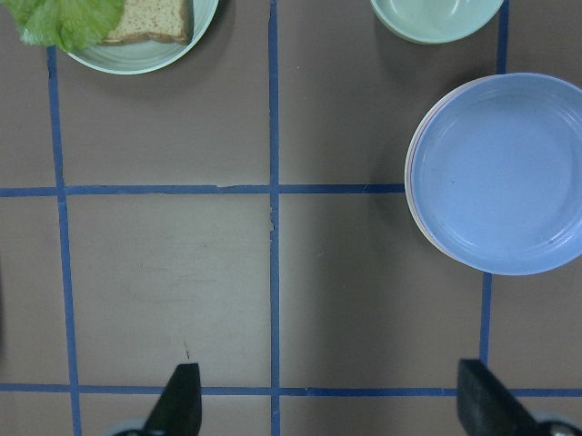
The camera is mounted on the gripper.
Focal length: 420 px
Input: Is the separation between the blue plate at pixel column 496, row 188 and the tool tip below 0.6 metres?
Output: Yes
